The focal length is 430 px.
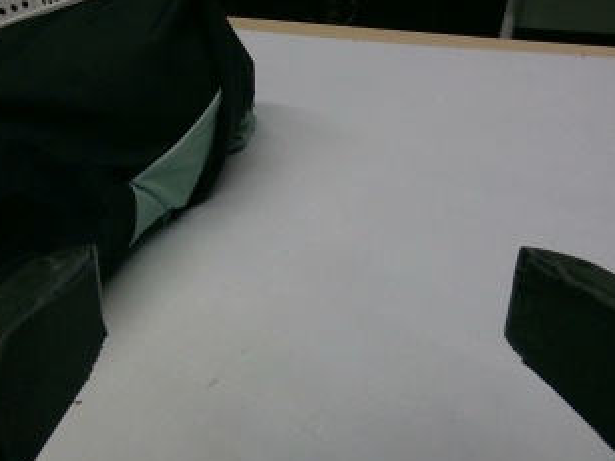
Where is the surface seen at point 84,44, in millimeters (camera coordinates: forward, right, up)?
(208, -113, 94)

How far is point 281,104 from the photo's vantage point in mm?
357

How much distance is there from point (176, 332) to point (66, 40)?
159 millimetres

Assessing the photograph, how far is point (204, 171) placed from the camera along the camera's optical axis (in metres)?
0.258

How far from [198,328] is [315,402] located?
0.063 m

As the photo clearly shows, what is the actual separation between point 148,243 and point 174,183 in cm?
3.7

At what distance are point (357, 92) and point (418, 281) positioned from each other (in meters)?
0.207

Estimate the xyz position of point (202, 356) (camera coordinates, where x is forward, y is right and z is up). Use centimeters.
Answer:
(18.2, -4.6, -5.5)

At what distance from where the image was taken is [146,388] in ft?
0.564

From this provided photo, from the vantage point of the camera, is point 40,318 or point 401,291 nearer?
point 40,318

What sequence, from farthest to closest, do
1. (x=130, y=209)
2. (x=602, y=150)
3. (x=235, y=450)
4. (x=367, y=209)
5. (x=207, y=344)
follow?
(x=602, y=150) > (x=367, y=209) > (x=130, y=209) > (x=207, y=344) > (x=235, y=450)

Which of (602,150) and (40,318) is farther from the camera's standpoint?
(602,150)

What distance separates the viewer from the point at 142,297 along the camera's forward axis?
20.9cm

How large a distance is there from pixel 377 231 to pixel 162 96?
13.3 cm

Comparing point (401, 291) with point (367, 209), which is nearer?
point (401, 291)

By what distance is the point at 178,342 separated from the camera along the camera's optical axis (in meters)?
0.188

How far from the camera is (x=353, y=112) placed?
0.338m

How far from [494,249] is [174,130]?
0.572ft

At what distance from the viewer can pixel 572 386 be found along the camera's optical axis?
80 millimetres

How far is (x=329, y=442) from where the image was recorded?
15.5 cm

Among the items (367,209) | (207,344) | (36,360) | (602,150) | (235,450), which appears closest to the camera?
(36,360)

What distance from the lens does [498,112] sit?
1.056 feet

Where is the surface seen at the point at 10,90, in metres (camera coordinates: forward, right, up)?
(0.185, -0.135, 0.064)
